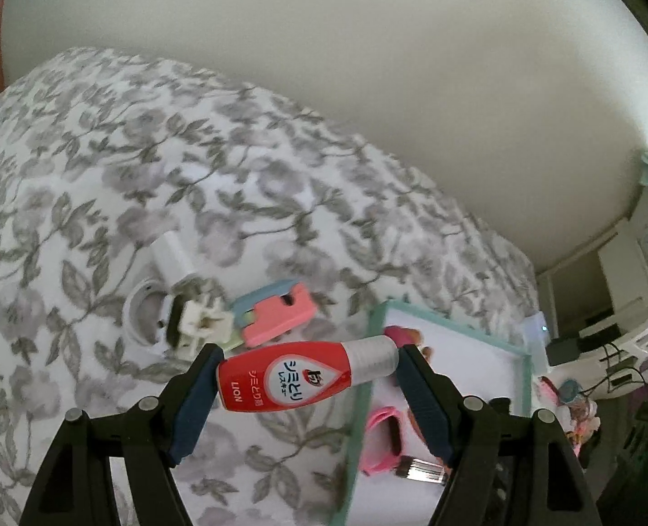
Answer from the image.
what is distance of the bed near (82, 168) to the camera
[a] 45 millimeters [b] 97 millimeters [c] 459 millimeters [d] 211 millimeters
d
Could you estimate how far the tray near (357, 417) is from the camera?
[a] 127 millimeters [b] 218 millimeters
b
Estimate the camera's range to the plain wall near (355, 77).
[a] 390 millimeters [b] 610 millimeters [c] 249 millimeters [d] 159 millimeters
a
Depth reading at pixel (129, 301)?
[a] 127 millimeters [b] 253 millimeters [c] 357 millimeters [d] 179 millimeters
d
How far into the scene is pixel (106, 80), counting from the camera?
[a] 645 millimeters [b] 294 millimeters
b
Find the depth of pixel (526, 244).
[a] 532 millimeters [b] 254 millimeters
a
From the camera, how far is pixel (440, 307)?
[a] 569 millimeters [b] 330 millimeters
b
